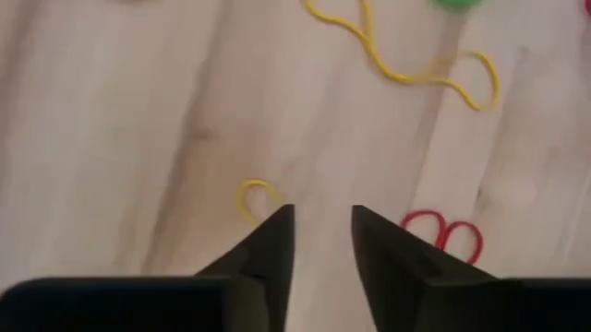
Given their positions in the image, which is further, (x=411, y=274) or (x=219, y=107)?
(x=219, y=107)

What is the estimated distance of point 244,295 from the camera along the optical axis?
46 mm

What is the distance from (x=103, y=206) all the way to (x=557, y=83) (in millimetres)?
283

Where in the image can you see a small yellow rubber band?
(257, 195)

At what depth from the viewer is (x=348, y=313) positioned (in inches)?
6.81

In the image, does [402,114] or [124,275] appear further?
[402,114]

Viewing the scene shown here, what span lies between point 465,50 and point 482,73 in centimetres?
1.8

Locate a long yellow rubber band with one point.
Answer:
(399, 78)

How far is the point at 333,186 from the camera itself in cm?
16.6

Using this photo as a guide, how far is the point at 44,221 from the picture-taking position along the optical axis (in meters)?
0.134

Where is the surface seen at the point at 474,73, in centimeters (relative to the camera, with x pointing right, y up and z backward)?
(10.9, 5.9, -18.3)

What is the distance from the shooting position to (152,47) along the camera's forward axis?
14.0cm

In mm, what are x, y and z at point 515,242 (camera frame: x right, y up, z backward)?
(146, -49, -199)

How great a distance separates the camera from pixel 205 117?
5.82 inches

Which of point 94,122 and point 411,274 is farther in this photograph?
point 94,122

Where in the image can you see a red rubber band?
[446, 236]

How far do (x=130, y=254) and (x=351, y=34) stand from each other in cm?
16.0

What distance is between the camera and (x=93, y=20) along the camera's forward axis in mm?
134

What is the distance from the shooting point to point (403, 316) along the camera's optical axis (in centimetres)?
6.7

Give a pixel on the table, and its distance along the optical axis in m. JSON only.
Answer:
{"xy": [110, 110], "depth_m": 0.138}

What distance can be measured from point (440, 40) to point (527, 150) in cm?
9.6
